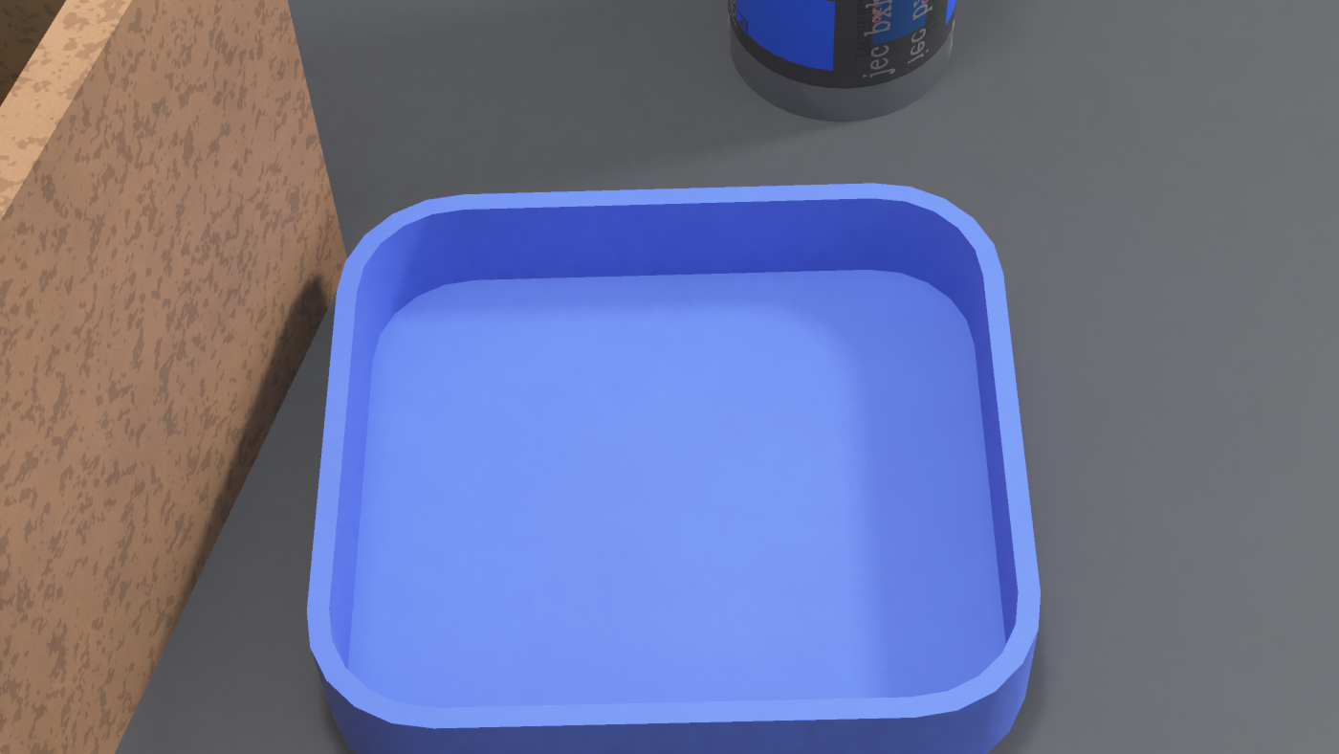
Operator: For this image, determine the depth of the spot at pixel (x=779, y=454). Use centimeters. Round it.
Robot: The spot at pixel (x=779, y=454) sits about 64 cm away.
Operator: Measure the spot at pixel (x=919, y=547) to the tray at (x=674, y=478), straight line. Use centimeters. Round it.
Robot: It comes to 7 cm.
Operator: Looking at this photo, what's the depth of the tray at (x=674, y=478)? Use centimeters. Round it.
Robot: That's 63 cm.
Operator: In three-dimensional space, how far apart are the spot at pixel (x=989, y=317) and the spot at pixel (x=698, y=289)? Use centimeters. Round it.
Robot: Around 9 cm.
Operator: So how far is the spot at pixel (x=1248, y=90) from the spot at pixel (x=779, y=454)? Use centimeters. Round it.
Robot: Just about 20 cm.
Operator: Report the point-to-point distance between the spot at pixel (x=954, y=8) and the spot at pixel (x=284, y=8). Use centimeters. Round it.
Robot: Approximately 22 cm.
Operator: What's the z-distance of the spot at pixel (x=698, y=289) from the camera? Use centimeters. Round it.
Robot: 67 cm from the camera.
